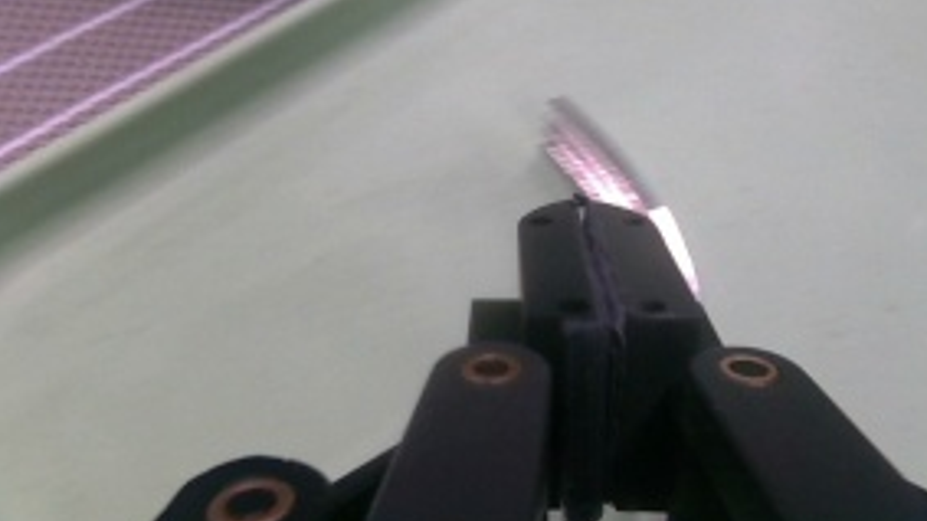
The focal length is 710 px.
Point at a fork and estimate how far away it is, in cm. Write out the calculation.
Pixel: (607, 175)
Endpoints: (547, 118), (693, 264)
Apparent size = √((693 - 547)² + (264 - 118)²) = 206 px
True size ≈ 4.0 cm
Depth = focal length × true size / apparent size = 710 × 4.0 / 206 = 13.8 cm
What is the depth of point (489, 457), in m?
0.063
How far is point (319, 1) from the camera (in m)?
0.120
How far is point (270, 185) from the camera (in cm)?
12.0
